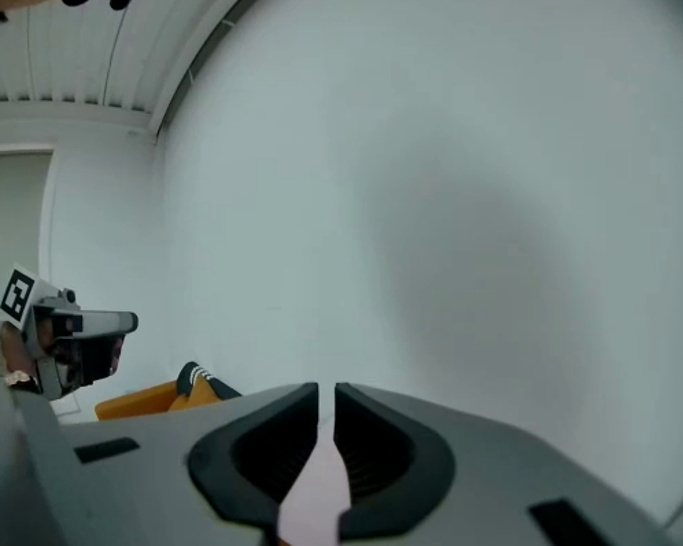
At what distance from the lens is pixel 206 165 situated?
768 mm

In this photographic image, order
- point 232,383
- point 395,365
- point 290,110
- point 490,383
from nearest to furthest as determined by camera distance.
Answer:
point 490,383, point 395,365, point 290,110, point 232,383

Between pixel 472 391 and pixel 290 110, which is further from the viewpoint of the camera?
pixel 290 110

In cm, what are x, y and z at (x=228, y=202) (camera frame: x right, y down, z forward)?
(-39.4, -25.5, 65.3)

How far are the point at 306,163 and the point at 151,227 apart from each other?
1.754 m

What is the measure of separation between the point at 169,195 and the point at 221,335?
1193 mm

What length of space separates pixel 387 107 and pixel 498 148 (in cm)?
20.8

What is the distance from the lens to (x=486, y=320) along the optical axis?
0.265m

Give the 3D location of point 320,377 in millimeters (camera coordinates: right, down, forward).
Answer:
(-48, 249, 454)

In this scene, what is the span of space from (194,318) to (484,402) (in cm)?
117.9

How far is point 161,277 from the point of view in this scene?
134.6 centimetres

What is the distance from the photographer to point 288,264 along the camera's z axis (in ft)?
1.629

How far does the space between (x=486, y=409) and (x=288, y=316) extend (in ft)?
1.494

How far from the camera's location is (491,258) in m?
0.260

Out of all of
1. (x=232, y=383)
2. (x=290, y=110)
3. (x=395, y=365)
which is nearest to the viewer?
(x=395, y=365)

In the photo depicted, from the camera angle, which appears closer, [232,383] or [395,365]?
[395,365]

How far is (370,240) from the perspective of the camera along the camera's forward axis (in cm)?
36.8

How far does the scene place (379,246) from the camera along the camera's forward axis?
35.9 cm

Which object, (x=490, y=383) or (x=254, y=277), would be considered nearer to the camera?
(x=490, y=383)

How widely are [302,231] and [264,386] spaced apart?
0.506m

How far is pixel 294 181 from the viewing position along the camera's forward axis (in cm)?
47.4

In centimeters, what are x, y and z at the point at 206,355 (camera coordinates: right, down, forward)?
(-65.6, 40.3, 84.3)

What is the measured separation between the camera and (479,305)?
0.271m
